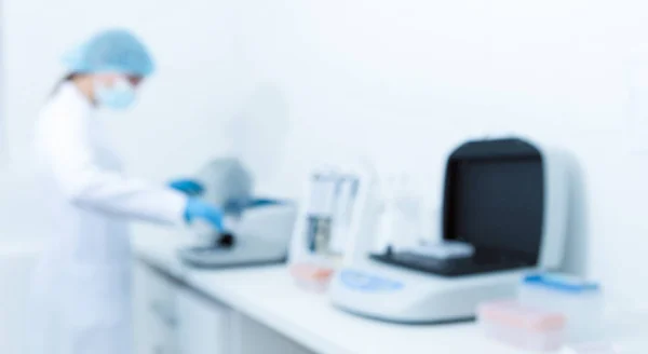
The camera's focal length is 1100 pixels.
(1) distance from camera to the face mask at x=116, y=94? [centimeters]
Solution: Its depth is about 330.8 centimeters.
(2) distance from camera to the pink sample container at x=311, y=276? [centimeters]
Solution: Its depth is about 292.2 centimeters.
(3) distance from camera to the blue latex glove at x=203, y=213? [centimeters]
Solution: Its depth is about 315.4 centimeters.
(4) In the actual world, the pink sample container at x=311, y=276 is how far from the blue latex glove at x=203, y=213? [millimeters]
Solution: Best guess: 422 millimeters.
